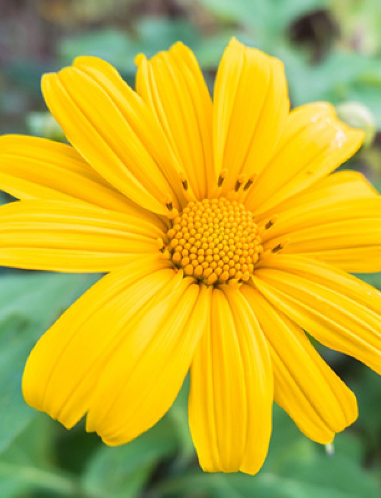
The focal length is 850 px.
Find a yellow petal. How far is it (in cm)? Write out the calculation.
Pixel: (231, 389)
Edges: (231, 291), (231, 471)
Span in the image = 471 - 291 = 180 px
Physical span ≈ 4.5 cm
Distance = focal length * physical span / span in the image = 850 * 4.5 / 180 = 21.2 cm
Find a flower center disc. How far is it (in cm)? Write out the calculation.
Pixel: (214, 241)
Edges: (169, 230), (259, 253)
Span in the image = sqrt((259 - 169)^2 + (253 - 230)^2) = 93 px
Physical span ≈ 2.6 cm
Distance = focal length * physical span / span in the image = 850 * 2.6 / 93 = 23.8 cm
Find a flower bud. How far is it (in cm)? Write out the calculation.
Pixel: (358, 119)
Edges: (343, 103), (374, 137)
Span in the image = sqrt((374 - 343)^2 + (137 - 103)^2) = 46 px
Physical span ≈ 1.6 cm
Distance = focal length * physical span / span in the image = 850 * 1.6 / 46 = 29.6 cm
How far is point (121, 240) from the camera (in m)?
0.224
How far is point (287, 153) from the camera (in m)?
0.248
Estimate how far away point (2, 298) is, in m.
0.262
